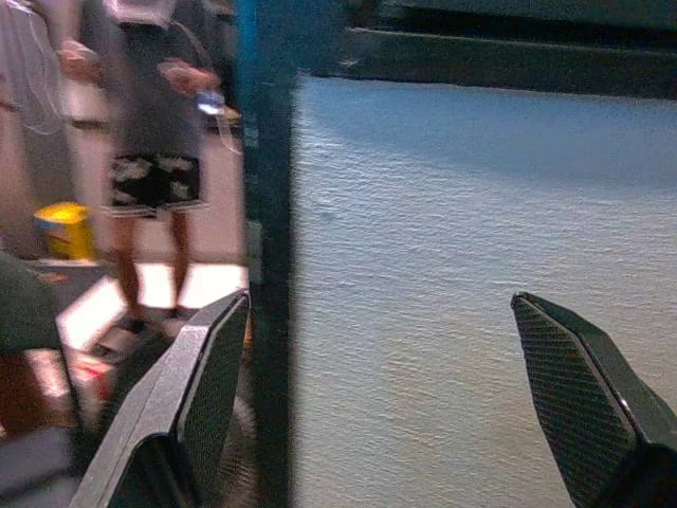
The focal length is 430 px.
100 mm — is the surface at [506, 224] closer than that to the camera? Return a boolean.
false
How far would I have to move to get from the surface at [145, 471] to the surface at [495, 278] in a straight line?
216 mm
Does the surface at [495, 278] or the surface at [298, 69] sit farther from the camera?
the surface at [495, 278]
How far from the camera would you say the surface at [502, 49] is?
207 mm
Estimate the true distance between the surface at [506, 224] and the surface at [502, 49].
89 mm
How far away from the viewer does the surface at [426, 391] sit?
269 mm
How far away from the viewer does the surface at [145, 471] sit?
66 mm
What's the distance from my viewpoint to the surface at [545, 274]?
243 mm
